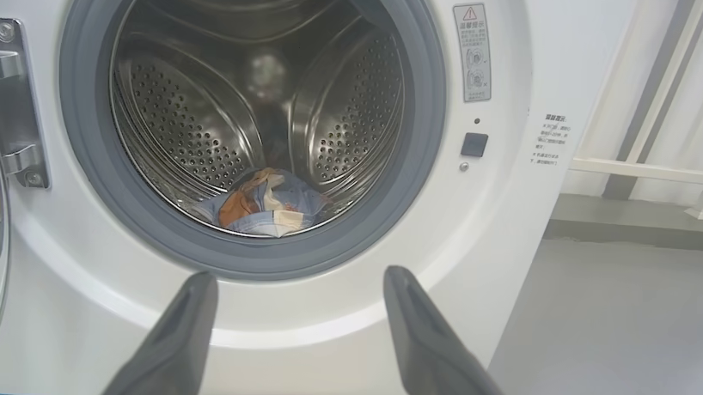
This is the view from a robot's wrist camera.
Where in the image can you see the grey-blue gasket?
[94, 77]

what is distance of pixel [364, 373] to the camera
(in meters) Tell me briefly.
Pixel [364, 373] sits about 0.485 m away.

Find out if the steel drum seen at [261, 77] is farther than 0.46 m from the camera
yes

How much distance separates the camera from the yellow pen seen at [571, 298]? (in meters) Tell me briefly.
This photo doesn't show any yellow pen.

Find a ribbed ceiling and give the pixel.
I can't find the ribbed ceiling in this picture.

